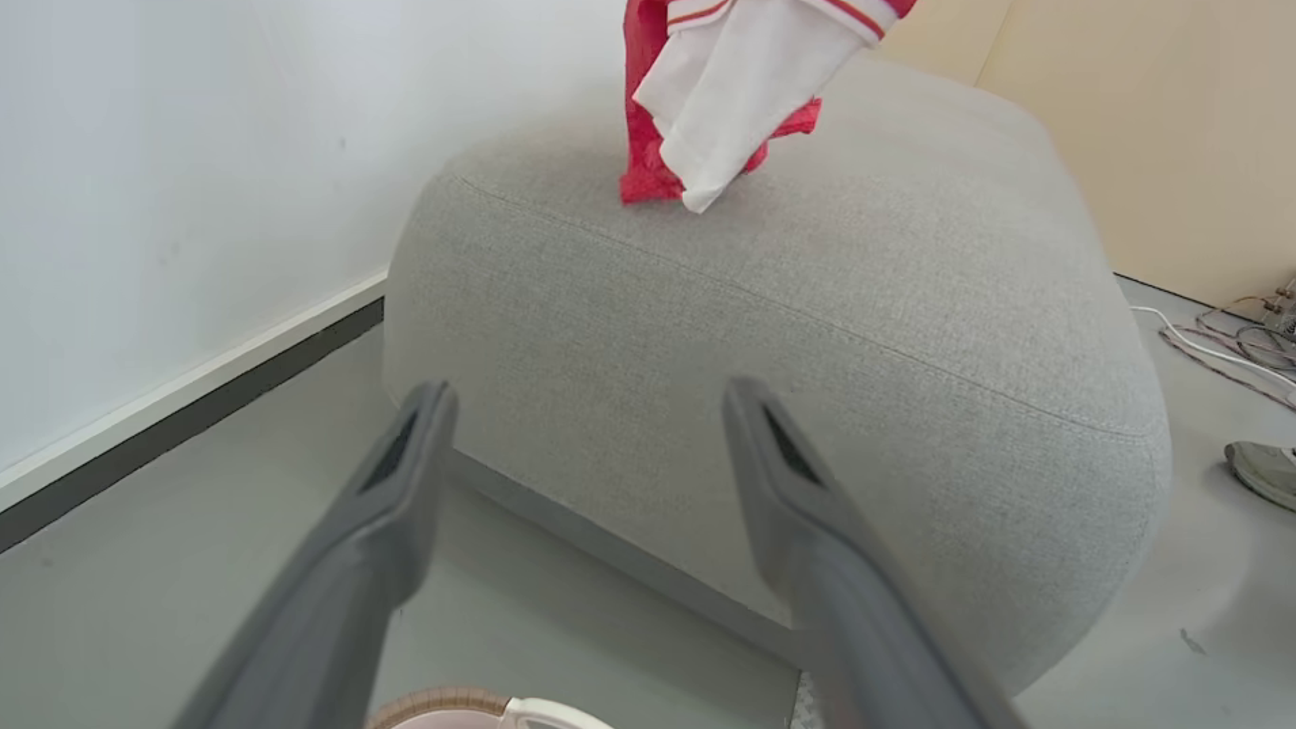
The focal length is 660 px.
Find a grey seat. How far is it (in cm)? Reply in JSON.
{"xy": [791, 276], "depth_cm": 41.7}
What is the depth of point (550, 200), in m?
0.47
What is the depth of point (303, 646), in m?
0.06
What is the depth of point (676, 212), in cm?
45.2
